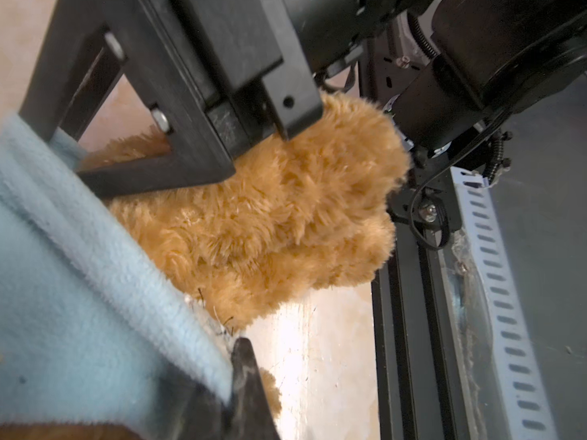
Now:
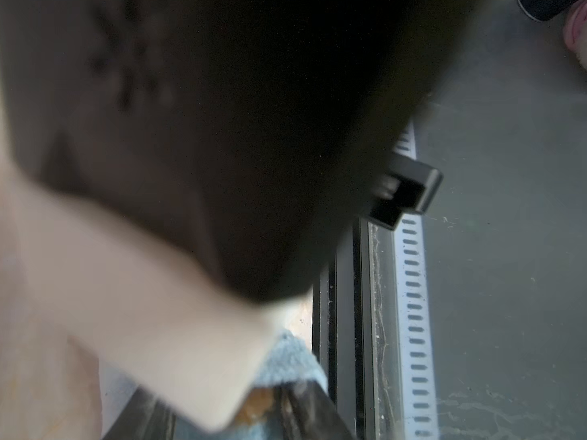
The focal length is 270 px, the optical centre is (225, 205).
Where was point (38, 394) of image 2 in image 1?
out of view
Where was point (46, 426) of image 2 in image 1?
out of view
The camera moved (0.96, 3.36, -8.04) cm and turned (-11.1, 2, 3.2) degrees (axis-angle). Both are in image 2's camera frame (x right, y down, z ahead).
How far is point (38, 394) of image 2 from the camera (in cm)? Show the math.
In image 1: out of view, so can't triangulate
Depth by eye: about 21.9 cm
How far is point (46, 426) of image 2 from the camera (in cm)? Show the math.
In image 1: out of view, so can't triangulate
Depth by eye: about 21.6 cm
